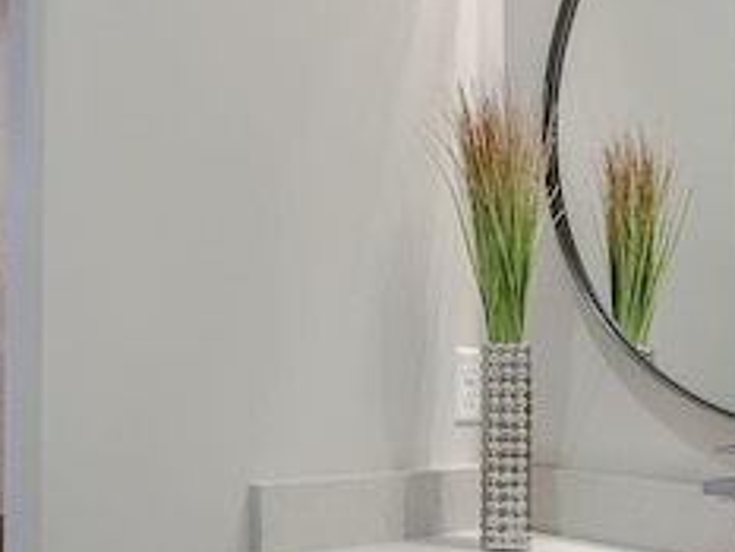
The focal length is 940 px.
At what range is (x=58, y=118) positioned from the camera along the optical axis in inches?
47.6

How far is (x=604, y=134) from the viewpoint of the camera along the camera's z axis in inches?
64.5

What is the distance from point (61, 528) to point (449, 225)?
83 centimetres

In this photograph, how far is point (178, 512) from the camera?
1256 mm

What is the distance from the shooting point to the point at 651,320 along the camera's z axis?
153 centimetres

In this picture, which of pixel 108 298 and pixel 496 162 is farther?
pixel 496 162

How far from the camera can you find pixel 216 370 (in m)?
1.32

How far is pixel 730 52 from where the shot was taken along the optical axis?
153cm

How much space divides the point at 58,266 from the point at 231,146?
1.06 ft

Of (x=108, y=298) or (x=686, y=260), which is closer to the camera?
(x=108, y=298)

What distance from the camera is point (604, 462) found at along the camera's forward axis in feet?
5.14

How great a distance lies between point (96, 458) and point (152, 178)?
0.39 m

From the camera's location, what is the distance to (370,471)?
1.48 m

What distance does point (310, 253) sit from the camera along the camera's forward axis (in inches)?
57.0

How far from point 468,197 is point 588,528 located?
0.56 m

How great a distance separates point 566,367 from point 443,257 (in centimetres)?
28

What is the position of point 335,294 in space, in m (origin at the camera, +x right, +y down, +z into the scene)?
(-0.05, 0.03, 1.47)

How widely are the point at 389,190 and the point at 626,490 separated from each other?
0.60 meters

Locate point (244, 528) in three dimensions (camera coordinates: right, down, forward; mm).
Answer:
(-179, 367, 1322)

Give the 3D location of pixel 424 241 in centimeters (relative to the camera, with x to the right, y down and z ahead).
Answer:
(9, -5, 161)
